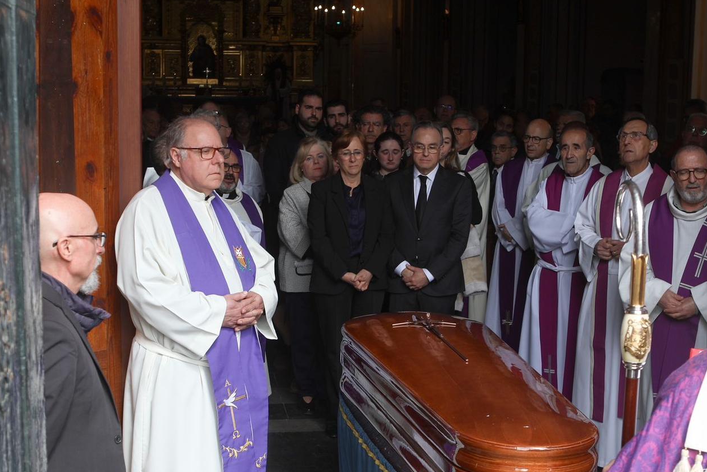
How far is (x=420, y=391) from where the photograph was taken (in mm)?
3396

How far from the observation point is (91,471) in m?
2.68

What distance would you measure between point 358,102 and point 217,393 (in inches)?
669

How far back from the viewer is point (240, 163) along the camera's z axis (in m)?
6.94

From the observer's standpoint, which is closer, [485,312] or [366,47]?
[485,312]

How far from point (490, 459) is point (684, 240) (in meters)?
2.63

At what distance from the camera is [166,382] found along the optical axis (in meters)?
3.89

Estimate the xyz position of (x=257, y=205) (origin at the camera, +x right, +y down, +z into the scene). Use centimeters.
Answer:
(-60, -19, 669)

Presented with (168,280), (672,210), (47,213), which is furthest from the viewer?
(672,210)

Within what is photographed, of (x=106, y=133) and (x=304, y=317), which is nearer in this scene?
(x=106, y=133)

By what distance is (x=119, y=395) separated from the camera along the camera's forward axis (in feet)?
13.6

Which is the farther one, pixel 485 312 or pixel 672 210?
pixel 485 312

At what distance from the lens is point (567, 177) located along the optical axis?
20.6ft

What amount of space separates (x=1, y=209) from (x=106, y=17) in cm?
332

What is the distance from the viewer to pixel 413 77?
18.5 meters

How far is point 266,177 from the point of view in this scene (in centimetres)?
790

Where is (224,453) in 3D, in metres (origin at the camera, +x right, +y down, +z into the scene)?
(-0.48, 0.81, 3.92)

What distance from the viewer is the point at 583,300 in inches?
228

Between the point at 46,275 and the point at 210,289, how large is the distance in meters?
1.28

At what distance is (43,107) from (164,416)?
3.83 feet

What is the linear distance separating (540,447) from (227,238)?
1688mm

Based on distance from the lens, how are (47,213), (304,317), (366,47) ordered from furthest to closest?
(366,47) → (304,317) → (47,213)

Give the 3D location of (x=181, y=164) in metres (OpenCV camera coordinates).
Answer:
(-0.64, -0.26, 4.00)
